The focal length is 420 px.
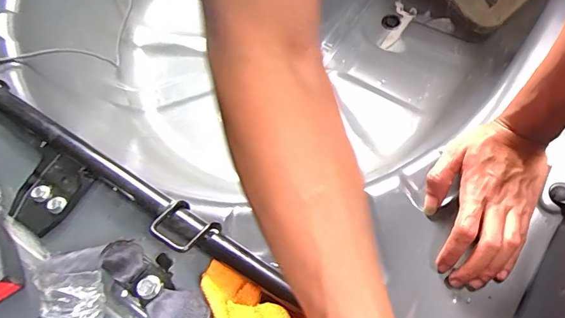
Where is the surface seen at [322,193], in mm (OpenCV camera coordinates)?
(25, 21, 243)

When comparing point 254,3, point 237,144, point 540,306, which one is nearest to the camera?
point 254,3

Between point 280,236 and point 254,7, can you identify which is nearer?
point 254,7

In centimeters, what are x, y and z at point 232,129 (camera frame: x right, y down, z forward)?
(-2.7, -1.7, 25.2)

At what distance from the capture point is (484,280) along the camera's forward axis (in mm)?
361

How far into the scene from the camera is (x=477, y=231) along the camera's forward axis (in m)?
0.353

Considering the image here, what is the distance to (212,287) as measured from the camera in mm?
406

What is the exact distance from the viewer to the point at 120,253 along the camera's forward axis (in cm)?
42.6

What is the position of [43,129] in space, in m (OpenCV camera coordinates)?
(-0.250, -0.029, 0.492)

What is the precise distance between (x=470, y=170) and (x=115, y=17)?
24.58 inches

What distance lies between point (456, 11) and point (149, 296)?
681 mm

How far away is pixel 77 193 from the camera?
48.1 cm

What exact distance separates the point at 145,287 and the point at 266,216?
0.235 metres

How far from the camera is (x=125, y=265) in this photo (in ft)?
1.420

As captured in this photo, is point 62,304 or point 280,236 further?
point 62,304

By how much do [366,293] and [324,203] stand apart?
6.8 cm

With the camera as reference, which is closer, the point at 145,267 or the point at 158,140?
the point at 145,267

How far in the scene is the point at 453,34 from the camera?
0.747 metres

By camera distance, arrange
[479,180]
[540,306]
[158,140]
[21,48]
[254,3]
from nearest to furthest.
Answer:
1. [254,3]
2. [540,306]
3. [479,180]
4. [21,48]
5. [158,140]

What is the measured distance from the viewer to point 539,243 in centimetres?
38.2

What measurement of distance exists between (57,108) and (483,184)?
60.2 cm

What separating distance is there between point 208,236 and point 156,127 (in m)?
0.349

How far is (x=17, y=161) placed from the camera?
52.9cm
